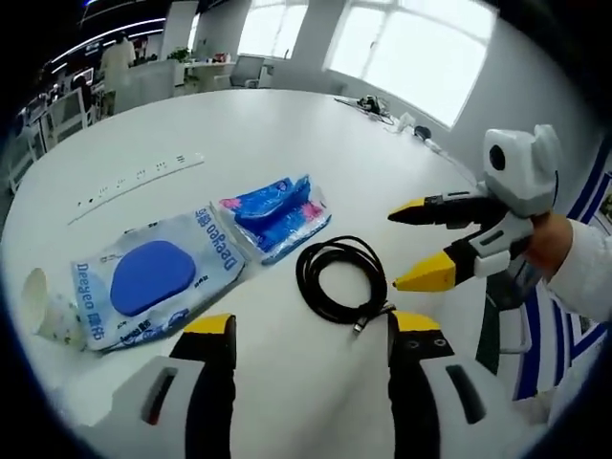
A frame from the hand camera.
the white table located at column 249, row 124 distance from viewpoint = 18.6 in
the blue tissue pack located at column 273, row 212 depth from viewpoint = 9.6 in
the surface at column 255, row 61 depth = 77.3 in
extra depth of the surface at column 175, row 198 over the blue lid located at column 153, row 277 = 3.6 in
